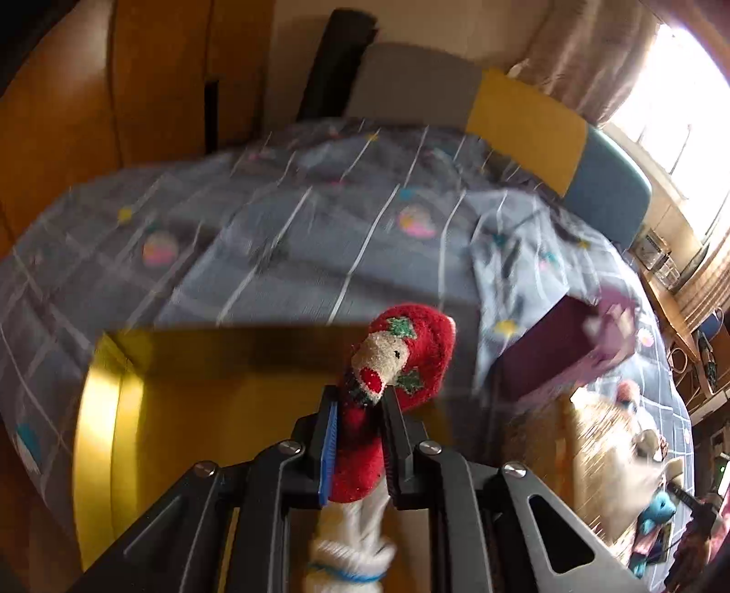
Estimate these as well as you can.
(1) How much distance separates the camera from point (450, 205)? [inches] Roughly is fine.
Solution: 16
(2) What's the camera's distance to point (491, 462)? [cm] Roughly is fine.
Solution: 21
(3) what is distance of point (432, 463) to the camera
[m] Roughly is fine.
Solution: 0.07
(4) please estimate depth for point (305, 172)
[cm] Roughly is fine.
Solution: 43
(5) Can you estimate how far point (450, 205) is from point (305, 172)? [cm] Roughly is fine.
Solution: 25
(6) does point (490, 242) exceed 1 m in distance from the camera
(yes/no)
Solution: No
